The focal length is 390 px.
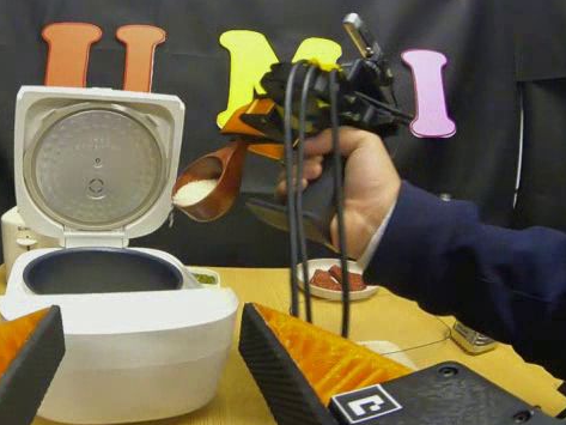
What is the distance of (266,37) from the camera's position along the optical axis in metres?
0.87

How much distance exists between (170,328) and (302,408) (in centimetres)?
21.3

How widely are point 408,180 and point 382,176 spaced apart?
2.572 ft

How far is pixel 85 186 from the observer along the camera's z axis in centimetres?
46.1

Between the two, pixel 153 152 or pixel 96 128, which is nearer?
pixel 96 128

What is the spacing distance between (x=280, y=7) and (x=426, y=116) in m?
0.52

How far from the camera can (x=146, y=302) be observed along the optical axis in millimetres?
304

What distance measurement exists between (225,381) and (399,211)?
13.24 inches

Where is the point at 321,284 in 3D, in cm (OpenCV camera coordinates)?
(8.4, 16.7, 77.6)

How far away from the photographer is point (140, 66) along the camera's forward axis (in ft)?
2.63

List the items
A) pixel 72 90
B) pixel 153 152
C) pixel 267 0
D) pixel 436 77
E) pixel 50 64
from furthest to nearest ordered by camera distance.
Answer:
pixel 436 77
pixel 267 0
pixel 50 64
pixel 153 152
pixel 72 90

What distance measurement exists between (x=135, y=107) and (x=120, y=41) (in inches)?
19.41

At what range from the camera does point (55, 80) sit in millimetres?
741

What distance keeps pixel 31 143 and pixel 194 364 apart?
35.5cm

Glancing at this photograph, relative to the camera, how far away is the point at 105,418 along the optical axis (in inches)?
11.60

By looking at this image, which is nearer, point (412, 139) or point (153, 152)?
point (153, 152)

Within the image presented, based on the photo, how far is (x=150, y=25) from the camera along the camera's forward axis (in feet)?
2.56

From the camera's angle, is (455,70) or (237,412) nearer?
(237,412)

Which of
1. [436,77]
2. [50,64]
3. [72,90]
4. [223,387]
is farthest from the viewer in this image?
[436,77]

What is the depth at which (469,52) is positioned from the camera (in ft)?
3.22

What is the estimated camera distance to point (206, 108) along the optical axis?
2.862ft

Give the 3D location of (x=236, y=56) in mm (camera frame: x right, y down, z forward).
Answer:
(-100, -429, 860)

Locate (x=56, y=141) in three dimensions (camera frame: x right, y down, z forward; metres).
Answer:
(-0.283, -0.096, 0.412)
